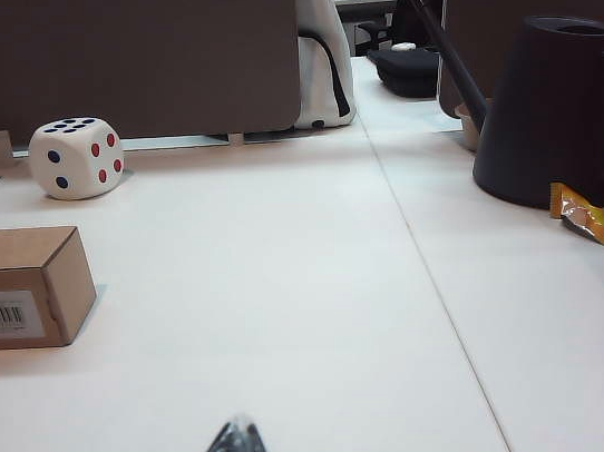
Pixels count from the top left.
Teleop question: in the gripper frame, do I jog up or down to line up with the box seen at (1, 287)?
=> down
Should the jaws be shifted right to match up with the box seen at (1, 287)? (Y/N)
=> N
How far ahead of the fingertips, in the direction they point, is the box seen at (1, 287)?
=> 0.208 metres
